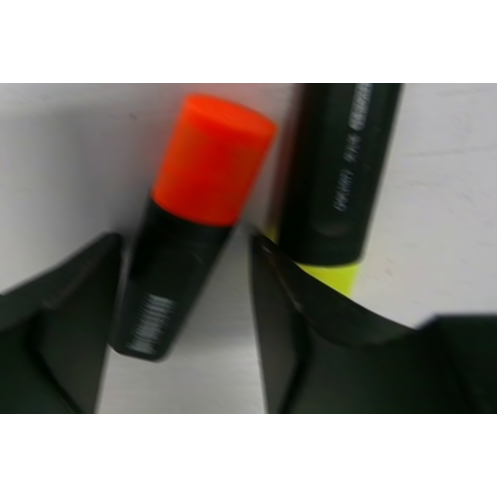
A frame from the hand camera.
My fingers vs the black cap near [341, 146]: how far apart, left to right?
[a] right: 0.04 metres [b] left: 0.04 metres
[a] right: 0.04 metres
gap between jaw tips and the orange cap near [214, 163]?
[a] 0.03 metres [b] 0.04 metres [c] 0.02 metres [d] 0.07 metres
[b] 0.04 metres
